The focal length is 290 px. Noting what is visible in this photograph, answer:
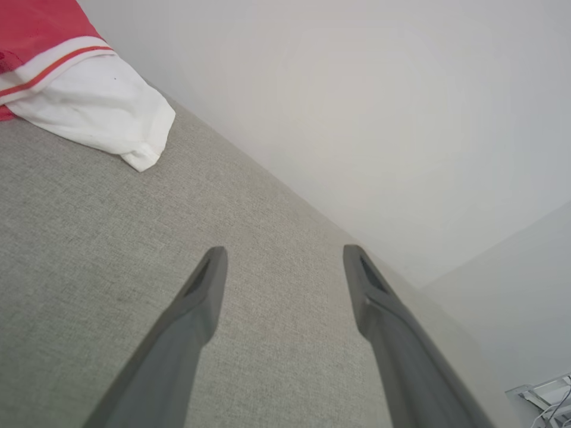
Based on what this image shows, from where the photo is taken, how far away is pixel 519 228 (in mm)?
698

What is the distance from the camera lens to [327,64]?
0.508 metres

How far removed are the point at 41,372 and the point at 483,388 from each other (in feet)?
1.800

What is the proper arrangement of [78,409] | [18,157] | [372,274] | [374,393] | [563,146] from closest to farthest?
[372,274], [78,409], [18,157], [374,393], [563,146]

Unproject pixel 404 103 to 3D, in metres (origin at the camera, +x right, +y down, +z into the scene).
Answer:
(0.224, -0.209, 0.539)

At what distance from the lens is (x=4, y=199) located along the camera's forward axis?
6.90 inches

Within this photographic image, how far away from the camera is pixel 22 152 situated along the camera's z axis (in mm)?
200

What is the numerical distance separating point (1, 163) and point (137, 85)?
0.136 meters

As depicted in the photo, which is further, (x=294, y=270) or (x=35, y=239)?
(x=294, y=270)

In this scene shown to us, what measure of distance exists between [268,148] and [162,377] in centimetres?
57.6

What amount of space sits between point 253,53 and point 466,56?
0.370 m

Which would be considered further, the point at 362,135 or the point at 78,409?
the point at 362,135

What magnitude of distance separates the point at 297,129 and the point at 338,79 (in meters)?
0.120

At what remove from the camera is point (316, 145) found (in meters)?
0.603

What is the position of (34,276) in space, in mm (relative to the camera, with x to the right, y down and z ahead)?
(-141, 35, 162)

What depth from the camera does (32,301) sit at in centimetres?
15.5

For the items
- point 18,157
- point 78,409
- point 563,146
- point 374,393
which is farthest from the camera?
point 563,146

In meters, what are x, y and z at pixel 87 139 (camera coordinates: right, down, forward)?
(-0.159, -0.060, 0.233)

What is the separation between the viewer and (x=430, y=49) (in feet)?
1.577

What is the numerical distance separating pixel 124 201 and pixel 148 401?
19.9 centimetres

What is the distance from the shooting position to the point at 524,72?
492 millimetres

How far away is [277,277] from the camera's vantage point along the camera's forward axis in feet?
0.917

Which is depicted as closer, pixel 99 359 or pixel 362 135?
pixel 99 359
